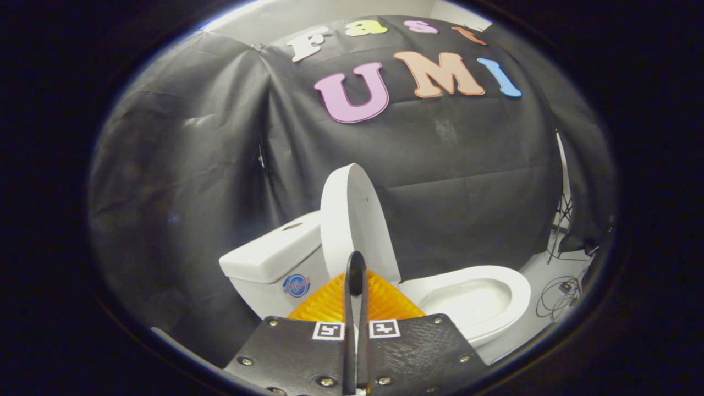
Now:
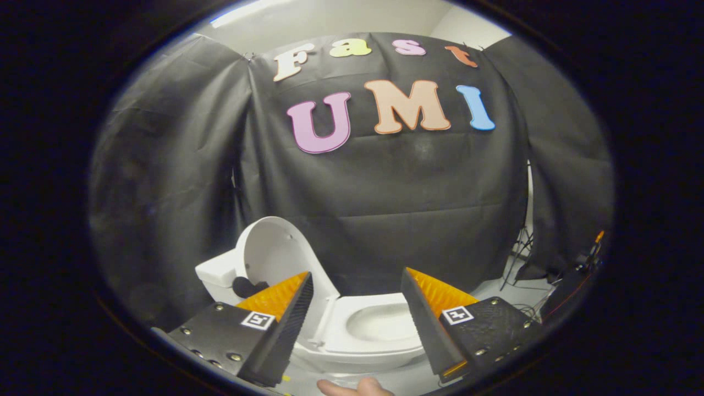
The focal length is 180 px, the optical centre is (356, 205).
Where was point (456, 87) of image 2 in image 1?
[477, 59]
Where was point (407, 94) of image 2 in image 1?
[437, 63]
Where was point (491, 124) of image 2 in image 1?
[518, 92]
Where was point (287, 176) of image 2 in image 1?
[324, 149]
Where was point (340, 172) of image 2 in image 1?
[384, 140]
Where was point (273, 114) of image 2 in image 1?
[298, 92]
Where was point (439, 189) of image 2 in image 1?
[488, 152]
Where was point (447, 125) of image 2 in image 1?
[482, 91]
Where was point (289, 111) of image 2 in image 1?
[317, 85]
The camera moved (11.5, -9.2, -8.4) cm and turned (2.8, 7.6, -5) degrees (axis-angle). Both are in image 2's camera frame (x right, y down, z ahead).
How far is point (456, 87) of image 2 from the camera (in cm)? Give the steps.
Same point in image 1: (477, 59)
Lens distortion: too large to triangulate
Depth by eye ≈ 61.7 cm
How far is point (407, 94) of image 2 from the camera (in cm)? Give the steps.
Same point in image 1: (437, 63)
Lens distortion: too large to triangulate
Depth by eye ≈ 65.4 cm
